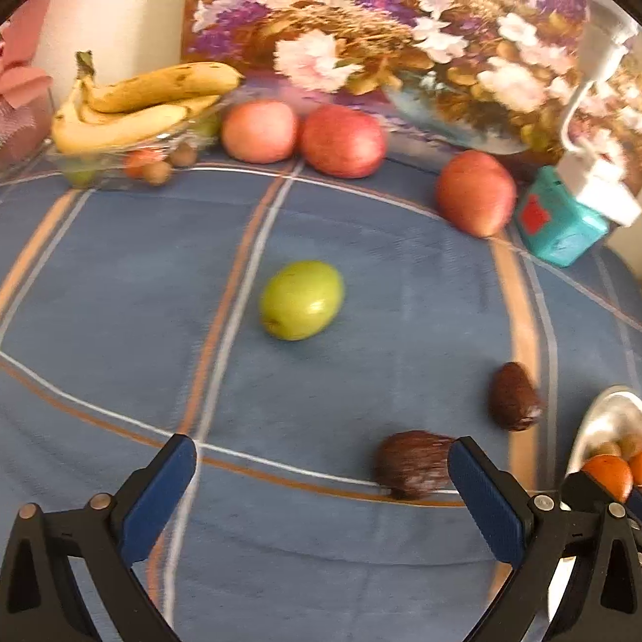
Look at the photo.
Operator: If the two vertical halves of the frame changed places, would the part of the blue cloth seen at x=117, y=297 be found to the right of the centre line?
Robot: yes
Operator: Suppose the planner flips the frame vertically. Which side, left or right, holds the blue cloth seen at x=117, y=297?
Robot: left
